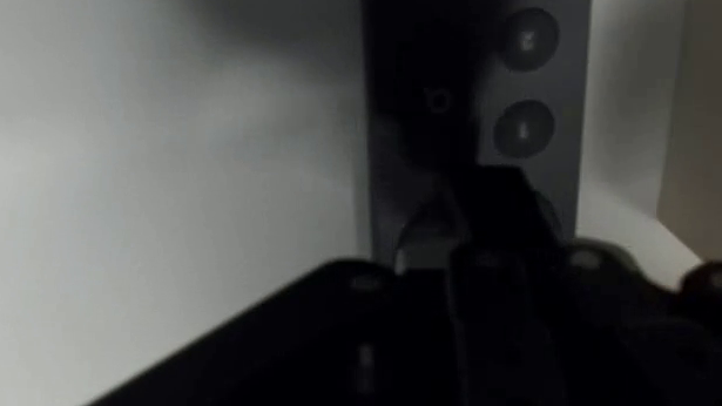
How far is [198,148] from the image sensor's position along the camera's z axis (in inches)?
6.69

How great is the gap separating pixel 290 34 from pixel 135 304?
0.07 m

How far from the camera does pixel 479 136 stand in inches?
6.85

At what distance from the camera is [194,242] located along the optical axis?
179mm

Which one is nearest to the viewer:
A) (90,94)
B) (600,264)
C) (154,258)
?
(600,264)

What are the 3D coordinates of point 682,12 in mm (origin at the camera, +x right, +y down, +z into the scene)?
(68, -41, 183)

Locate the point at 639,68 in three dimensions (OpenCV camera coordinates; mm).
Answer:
(60, -29, 187)

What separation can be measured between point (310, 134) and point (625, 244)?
0.08m

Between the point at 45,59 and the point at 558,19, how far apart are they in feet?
0.32

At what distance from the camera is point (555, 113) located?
0.579ft

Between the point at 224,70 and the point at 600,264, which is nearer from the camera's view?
the point at 600,264

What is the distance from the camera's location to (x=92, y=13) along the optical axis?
0.499ft

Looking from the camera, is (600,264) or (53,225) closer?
(600,264)

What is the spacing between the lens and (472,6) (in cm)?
16.1

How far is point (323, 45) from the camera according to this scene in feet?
0.55

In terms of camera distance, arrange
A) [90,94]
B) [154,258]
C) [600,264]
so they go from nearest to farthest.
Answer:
[600,264], [90,94], [154,258]

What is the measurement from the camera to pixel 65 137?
6.38 inches

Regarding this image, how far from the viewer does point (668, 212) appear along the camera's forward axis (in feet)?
0.66

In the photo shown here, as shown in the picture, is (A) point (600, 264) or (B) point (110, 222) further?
(B) point (110, 222)

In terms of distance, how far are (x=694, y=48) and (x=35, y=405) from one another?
0.16 meters

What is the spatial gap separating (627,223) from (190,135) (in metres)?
0.10

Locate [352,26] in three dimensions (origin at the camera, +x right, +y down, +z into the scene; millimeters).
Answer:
(-2, -35, 166)
